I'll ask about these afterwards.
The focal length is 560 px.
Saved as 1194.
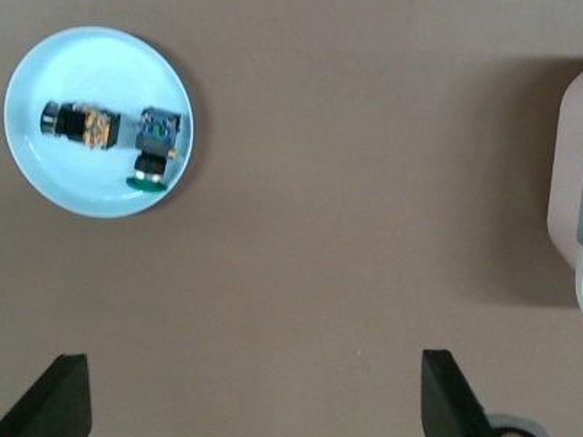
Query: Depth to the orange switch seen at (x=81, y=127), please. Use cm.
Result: 52.8
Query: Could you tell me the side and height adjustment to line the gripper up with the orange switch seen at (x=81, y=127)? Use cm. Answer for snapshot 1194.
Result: left: 19.1, then up: 5.2
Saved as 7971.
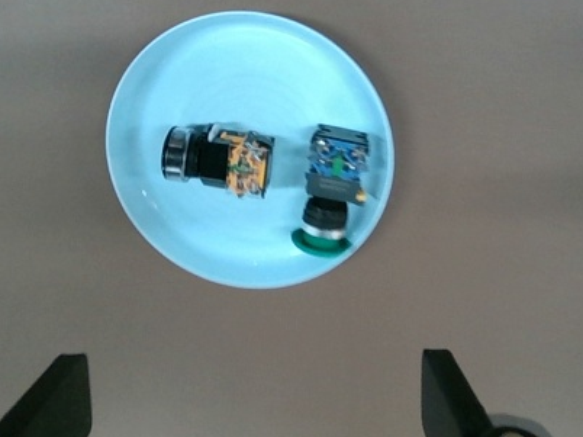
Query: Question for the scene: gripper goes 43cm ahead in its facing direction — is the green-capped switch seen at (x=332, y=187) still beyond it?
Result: nope
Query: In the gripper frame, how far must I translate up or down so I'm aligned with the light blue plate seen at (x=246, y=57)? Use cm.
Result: up: 10.3
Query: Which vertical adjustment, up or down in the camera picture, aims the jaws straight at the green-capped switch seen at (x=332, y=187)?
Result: up
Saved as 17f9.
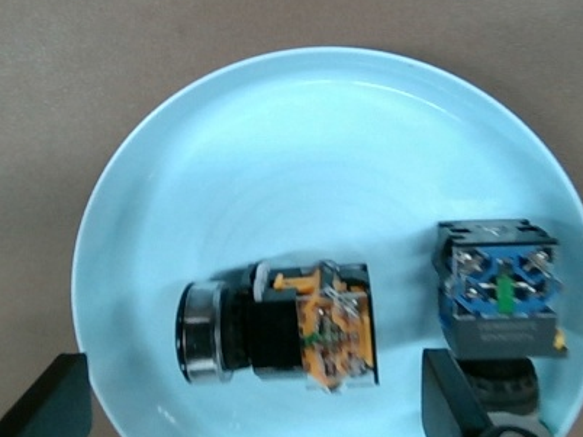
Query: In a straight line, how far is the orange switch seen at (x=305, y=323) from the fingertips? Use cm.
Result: 2.5
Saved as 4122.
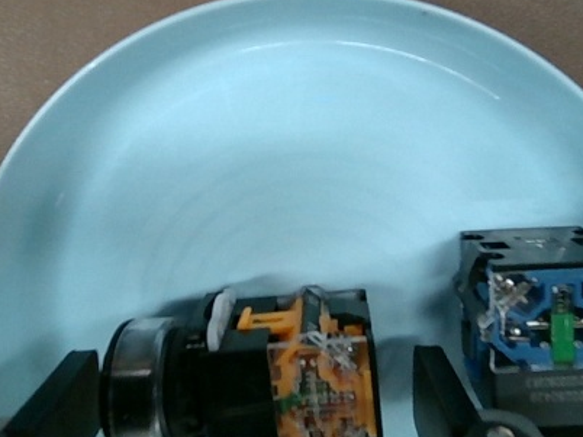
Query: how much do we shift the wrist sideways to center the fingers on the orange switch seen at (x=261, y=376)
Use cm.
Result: right: 0.3
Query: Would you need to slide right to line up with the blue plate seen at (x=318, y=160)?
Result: yep
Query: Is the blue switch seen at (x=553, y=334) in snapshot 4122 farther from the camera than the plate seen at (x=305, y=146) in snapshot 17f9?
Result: nope
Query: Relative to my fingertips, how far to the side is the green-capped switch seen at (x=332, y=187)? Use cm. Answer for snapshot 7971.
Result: right: 3.3
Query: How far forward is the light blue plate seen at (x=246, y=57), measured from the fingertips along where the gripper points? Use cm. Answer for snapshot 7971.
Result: 19.9
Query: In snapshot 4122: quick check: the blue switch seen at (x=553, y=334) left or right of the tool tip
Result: right
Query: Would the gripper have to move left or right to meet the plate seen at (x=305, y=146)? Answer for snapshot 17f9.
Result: right
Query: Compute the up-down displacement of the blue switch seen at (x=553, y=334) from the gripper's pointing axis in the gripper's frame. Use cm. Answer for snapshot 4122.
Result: up: 2.4
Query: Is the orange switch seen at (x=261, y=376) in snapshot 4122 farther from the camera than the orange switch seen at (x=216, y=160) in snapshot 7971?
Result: nope
